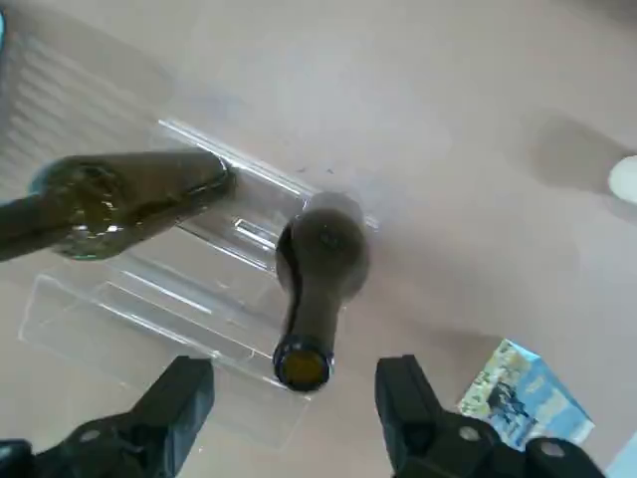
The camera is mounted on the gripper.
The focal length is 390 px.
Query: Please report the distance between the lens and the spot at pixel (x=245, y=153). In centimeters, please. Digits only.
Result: 47.3
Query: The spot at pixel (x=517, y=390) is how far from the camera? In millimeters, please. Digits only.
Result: 456
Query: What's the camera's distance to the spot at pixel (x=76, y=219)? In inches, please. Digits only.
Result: 8.9
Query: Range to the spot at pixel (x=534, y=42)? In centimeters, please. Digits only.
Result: 43.2
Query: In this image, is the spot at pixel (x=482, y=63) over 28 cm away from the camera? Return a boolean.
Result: true
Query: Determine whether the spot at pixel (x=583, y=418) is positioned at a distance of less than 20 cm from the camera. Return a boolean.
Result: false
